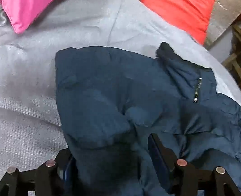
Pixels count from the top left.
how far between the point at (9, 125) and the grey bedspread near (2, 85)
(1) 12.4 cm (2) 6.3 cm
2
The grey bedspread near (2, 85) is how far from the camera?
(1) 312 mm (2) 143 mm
2
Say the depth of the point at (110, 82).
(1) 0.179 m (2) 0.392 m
1
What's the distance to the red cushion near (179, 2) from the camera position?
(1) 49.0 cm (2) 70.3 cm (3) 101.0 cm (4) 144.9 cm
1
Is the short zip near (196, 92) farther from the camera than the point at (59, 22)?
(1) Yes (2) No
2
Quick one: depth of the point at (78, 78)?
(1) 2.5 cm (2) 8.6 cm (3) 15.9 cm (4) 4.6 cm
3
